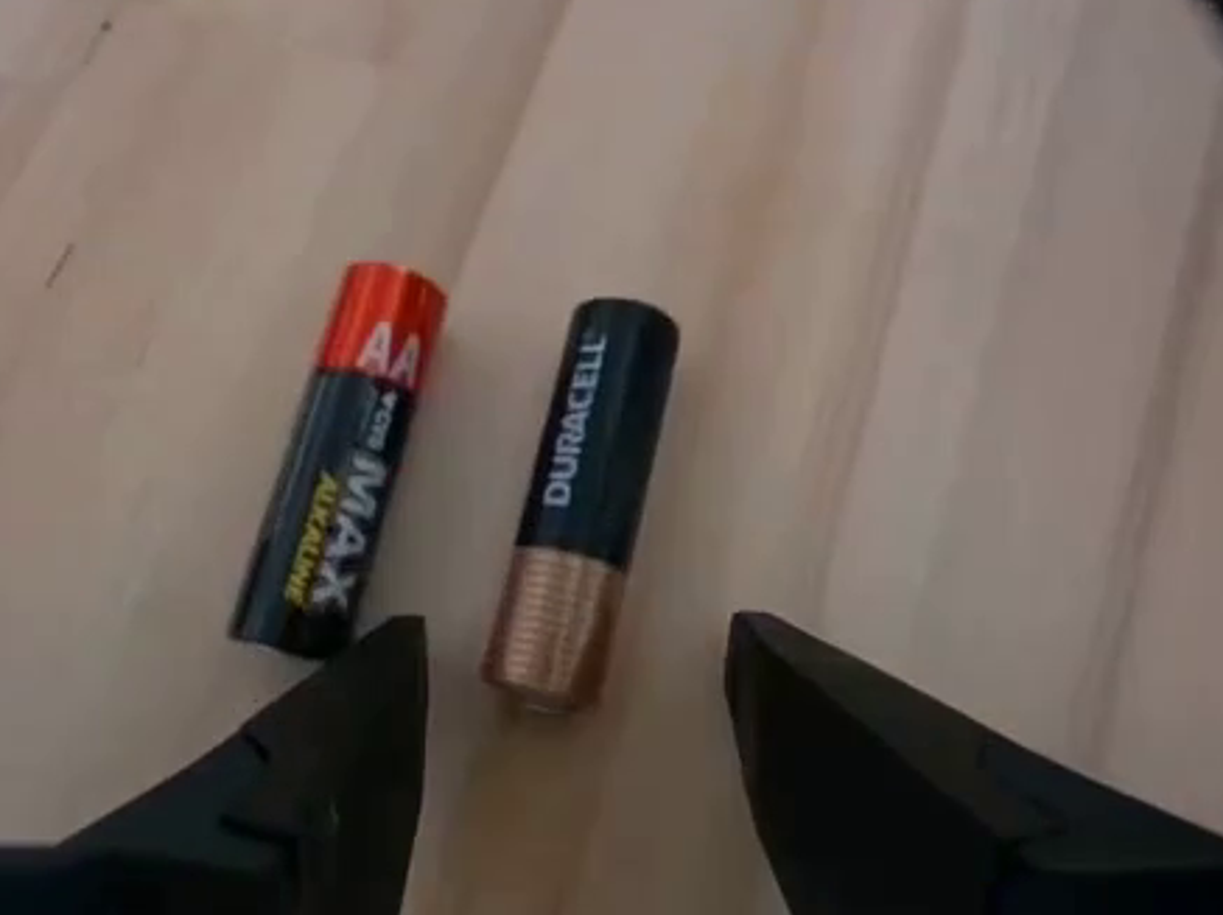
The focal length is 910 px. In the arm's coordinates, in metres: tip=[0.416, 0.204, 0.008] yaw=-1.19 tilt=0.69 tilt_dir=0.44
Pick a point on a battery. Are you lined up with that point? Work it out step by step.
Battery: pixel (348, 446)
Spot straight below the gripper: (571, 655)
Offset right in the image ~ -0.026 m
Offset up in the image ~ 0.021 m
Image right, in the arm's axes = (cos(yaw), sin(yaw)) = (cos(-1.19), sin(-1.19)) = (0.372, -0.928)
Image up, in the arm's axes = (-sin(yaw), cos(yaw)) = (0.928, 0.372)
Move = offset right * image right + offset up * image up = -0.026 * (0.372, -0.928) + 0.021 * (0.928, 0.372) = (0.010, 0.032) m
Target = tip + move = (0.416, 0.204) + (0.010, 0.032) = (0.426, 0.236) m
Length of the move = sqrt(0.010**2 + 0.032**2) = 0.034 m
Lined up (within 0.02 m)? 0.034 >= 0.02, so no
